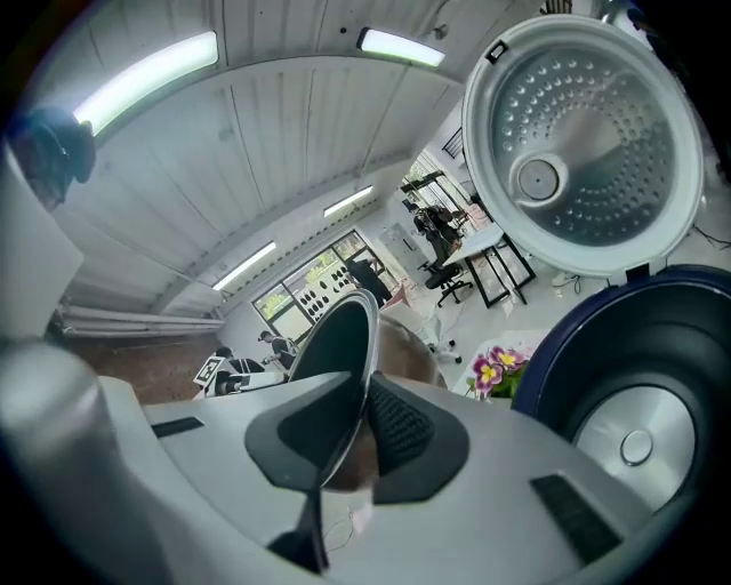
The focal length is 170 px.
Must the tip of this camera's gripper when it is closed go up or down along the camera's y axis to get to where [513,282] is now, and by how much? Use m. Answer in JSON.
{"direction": "up", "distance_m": 0.118}

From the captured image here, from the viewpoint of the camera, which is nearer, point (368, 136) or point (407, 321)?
point (407, 321)

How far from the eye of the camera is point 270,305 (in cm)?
408.3

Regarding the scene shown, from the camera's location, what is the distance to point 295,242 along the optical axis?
3834mm

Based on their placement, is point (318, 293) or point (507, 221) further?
point (318, 293)

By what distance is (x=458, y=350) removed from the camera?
1.567m

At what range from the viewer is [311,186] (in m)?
2.594

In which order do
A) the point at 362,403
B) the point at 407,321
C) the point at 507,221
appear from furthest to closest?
the point at 407,321 > the point at 507,221 > the point at 362,403

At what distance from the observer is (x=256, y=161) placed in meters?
1.469

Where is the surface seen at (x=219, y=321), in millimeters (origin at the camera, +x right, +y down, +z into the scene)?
(-3433, 770, 3404)

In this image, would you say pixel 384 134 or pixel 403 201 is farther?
pixel 403 201

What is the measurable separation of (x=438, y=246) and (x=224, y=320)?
504.1 centimetres

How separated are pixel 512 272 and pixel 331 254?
4.006 m

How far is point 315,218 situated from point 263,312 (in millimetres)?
2654

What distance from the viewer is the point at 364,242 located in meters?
4.734

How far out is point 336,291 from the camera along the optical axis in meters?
4.537

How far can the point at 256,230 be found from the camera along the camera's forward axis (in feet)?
7.714

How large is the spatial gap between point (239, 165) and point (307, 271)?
3181mm

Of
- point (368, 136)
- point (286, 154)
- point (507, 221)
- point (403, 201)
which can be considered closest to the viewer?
point (507, 221)

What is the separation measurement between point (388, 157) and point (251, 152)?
9.422 ft

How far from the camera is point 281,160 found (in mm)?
1706

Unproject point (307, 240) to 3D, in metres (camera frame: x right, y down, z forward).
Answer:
(-1.433, -1.271, 4.265)

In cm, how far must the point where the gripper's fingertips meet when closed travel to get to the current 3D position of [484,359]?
27.3

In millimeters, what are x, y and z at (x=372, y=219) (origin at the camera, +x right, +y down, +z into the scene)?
(280, -2004, 4753)

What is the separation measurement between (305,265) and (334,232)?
1.183 m

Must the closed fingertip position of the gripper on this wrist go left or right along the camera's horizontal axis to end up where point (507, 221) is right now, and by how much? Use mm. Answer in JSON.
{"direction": "right", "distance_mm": 183}

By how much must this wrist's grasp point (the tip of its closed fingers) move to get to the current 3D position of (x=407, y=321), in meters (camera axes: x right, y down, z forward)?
(0.377, 0.217, 1.307)
